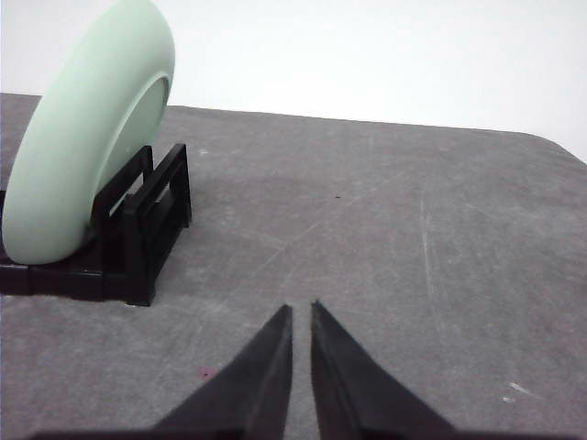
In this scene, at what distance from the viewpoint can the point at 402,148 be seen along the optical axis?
61.2 cm

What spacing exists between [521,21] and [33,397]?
2.457 feet

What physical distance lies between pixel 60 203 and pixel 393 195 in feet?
1.130

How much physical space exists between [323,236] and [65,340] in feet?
0.727

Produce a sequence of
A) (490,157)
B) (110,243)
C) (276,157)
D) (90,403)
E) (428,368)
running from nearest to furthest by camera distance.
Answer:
(90,403), (428,368), (110,243), (276,157), (490,157)

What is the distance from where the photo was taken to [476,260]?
0.378m

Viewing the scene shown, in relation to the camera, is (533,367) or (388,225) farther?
(388,225)

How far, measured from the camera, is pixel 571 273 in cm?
37.2

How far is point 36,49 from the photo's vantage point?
2.173 feet

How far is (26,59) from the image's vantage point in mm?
669

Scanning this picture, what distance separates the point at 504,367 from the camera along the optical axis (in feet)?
0.900

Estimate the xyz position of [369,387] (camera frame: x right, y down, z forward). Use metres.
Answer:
(0.013, 0.032, 0.079)

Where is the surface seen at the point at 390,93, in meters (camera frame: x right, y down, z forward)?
(0.148, -0.209, 0.695)

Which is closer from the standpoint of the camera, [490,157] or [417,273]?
[417,273]

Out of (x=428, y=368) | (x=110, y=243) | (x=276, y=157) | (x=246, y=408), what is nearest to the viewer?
(x=246, y=408)

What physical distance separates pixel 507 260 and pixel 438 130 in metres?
0.373

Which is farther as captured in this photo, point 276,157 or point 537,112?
point 537,112

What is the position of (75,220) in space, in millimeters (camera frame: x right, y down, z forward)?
(-135, 1, 250)

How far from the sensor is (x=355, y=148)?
602 mm

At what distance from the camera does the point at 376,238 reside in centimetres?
39.7

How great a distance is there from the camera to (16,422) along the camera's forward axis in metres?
0.216

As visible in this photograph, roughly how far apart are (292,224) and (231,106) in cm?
37.5

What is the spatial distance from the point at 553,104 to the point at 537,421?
62.4cm
